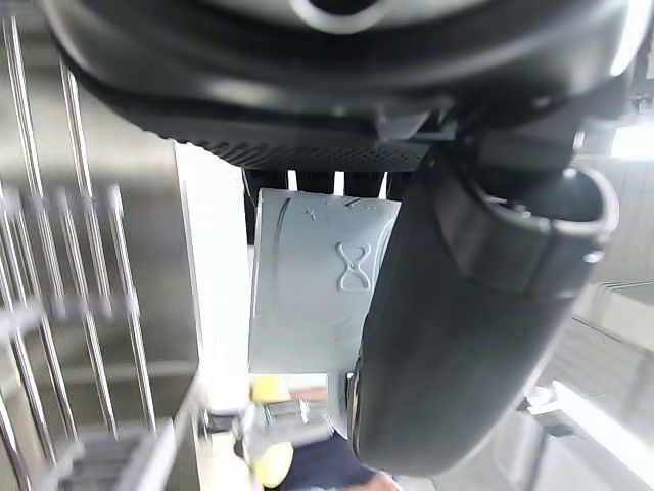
Q: Tell me how far into the scene the cup at (316, 275) sits, measured from the camera. Answer in cm.
A: 10.0 centimeters.
Q: Distance to the spot at (118, 122) exceeds distance to the spot at (411, 475) by how much in cm?
A: 20.3 centimeters.
Q: For this photo, is the spot at (170, 235) or the spot at (444, 377) closer to the camera?
A: The spot at (444, 377).
Q: What's the camera depth reading for the spot at (13, 241) in cm?
A: 18.7 centimeters.
